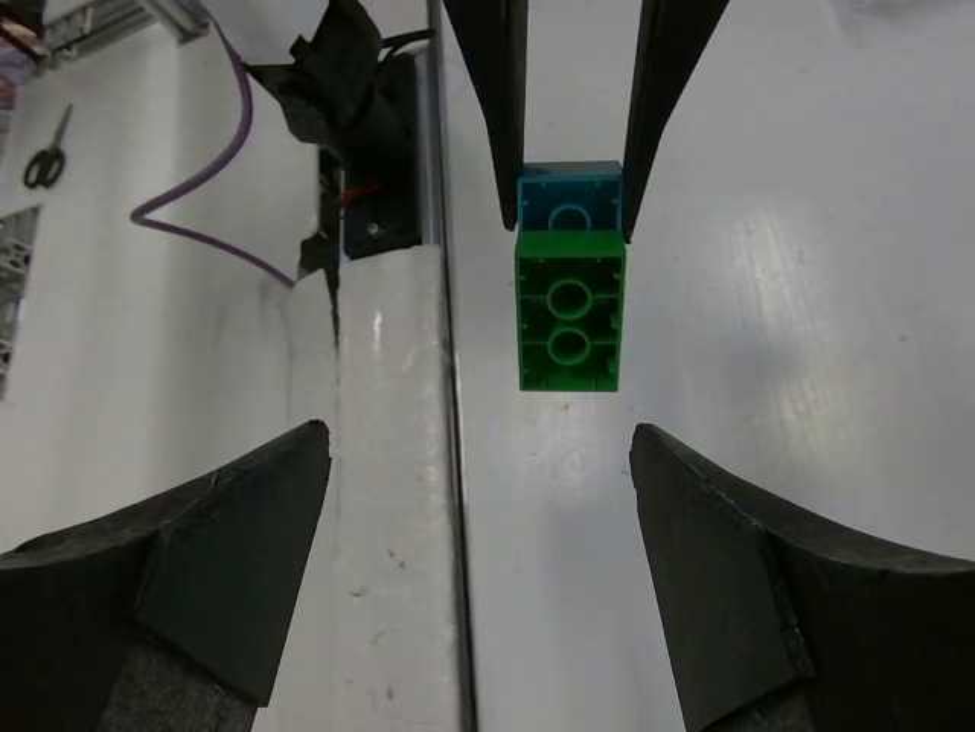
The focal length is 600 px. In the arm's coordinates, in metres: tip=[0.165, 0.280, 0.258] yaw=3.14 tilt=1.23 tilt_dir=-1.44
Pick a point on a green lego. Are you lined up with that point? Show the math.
Green lego: pixel (570, 273)
Going straight down, the gripper lands at: (633, 516)
Error right in the image ≈ 0.021 m (measured in the arm's xy plane; from this camera angle, the point appears left of the landing spot)
Error up in the image ≈ 0.050 m
Image right, in the arm's axes = (cos(yaw), sin(yaw)) = (cos(3.14), sin(3.14)) = (-1.000, 0.002)
Image up, in the arm's axes = (-sin(yaw), cos(yaw)) = (-0.002, -1.000)
Move = error right × image right + error up × image up = 0.021 × (-1.000, 0.002) + 0.050 × (-0.002, -1.000) = (-0.021, -0.050) m
Target = tip + move = (0.165, 0.280) + (-0.021, -0.050) = (0.144, 0.230) m
Length of the move = √((-0.021)² + (-0.050)²) = 0.054 m
Lined up (within 0.02 m)? 0.054 ≥ 0.02, so no
